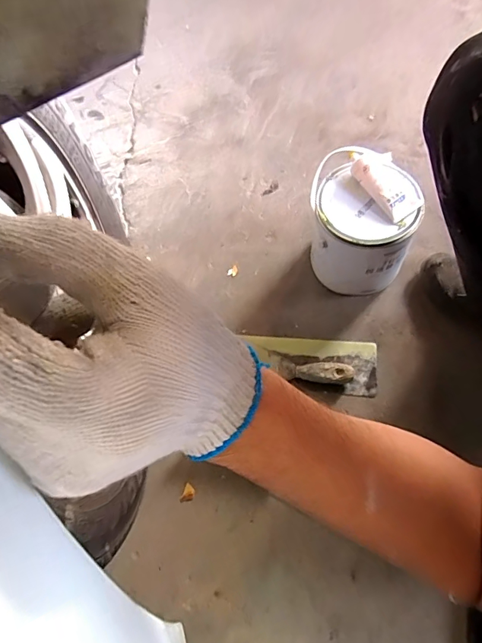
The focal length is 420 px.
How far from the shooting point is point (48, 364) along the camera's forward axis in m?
0.113

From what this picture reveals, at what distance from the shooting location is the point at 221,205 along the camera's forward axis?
851 millimetres

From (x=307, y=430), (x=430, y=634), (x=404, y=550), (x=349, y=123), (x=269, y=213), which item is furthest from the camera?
(x=349, y=123)

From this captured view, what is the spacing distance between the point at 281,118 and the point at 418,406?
2.200ft

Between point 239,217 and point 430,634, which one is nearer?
point 430,634

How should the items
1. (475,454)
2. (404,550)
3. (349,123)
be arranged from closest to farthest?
(404,550) < (475,454) < (349,123)

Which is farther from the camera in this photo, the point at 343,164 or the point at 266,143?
the point at 266,143

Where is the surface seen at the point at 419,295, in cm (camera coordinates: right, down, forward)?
(30.1, -4.4, 70.6)

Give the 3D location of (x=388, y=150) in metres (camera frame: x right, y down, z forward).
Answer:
(0.306, -0.353, 0.882)

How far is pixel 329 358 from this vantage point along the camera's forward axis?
0.690 metres

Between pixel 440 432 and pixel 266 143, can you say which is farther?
pixel 266 143

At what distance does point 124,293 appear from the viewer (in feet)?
0.476

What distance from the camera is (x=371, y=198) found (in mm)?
638

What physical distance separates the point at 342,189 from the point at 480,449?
453 millimetres

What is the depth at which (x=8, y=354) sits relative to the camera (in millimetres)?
105

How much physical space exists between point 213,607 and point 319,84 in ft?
3.440

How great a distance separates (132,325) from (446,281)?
660mm

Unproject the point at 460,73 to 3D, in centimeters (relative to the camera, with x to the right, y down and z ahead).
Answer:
(17.6, -19.7, 34.2)

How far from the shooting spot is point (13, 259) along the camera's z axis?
0.133 metres

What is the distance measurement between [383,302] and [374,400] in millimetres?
178

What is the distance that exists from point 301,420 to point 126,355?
3.99 inches

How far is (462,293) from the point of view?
2.162 feet

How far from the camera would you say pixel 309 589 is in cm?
57.0
